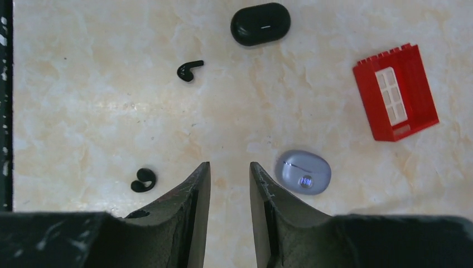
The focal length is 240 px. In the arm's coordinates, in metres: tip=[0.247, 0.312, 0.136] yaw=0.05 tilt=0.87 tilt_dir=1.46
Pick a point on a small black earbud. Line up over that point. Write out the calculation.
Small black earbud: at (184, 73)
Going straight down, the gripper lands at: (210, 152)
Gap right in the image ≈ -0.029 m
Gap up in the image ≈ 0.085 m
Image right, in the arm's axes = (cos(yaw), sin(yaw)) = (cos(0.05), sin(0.05)) = (0.999, 0.050)
Image up, in the arm's axes = (-sin(yaw), cos(yaw)) = (-0.050, 0.999)
Move = gap right × image right + gap up × image up = -0.029 × (0.999, 0.050) + 0.085 × (-0.050, 0.999) = (-0.033, 0.083) m
Goal = tip + move = (0.247, 0.312) + (-0.033, 0.083) = (0.214, 0.395) m
Distance to move = √((-0.033)² + 0.083²) = 0.089 m
Already lined up (within 0.02 m)? 0.089 ≥ 0.02, so no
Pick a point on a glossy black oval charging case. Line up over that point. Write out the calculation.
Glossy black oval charging case: at (260, 26)
Going straight down, the gripper lands at: (210, 152)
Gap right in the image ≈ 0.048 m
Gap up in the image ≈ 0.134 m
Image right, in the arm's axes = (cos(yaw), sin(yaw)) = (cos(0.05), sin(0.05)) = (0.999, 0.050)
Image up, in the arm's axes = (-sin(yaw), cos(yaw)) = (-0.050, 0.999)
Move = gap right × image right + gap up × image up = 0.048 × (0.999, 0.050) + 0.134 × (-0.050, 0.999) = (0.041, 0.136) m
Goal = tip + move = (0.247, 0.312) + (0.041, 0.136) = (0.288, 0.448) m
Distance to move = √(0.041² + 0.136²) = 0.142 m
Already lined up (within 0.02 m)? 0.142 ≥ 0.02, so no
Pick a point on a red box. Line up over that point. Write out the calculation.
Red box: at (390, 72)
Going straight down, the gripper lands at: (210, 152)
Gap right in the image ≈ 0.225 m
Gap up in the image ≈ 0.100 m
Image right, in the arm's axes = (cos(yaw), sin(yaw)) = (cos(0.05), sin(0.05)) = (0.999, 0.050)
Image up, in the arm's axes = (-sin(yaw), cos(yaw)) = (-0.050, 0.999)
Move = gap right × image right + gap up × image up = 0.225 × (0.999, 0.050) + 0.100 × (-0.050, 0.999) = (0.220, 0.111) m
Goal = tip + move = (0.247, 0.312) + (0.220, 0.111) = (0.467, 0.423) m
Distance to move = √(0.220² + 0.111²) = 0.246 m
Already lined up (within 0.02 m)? 0.246 ≥ 0.02, so no
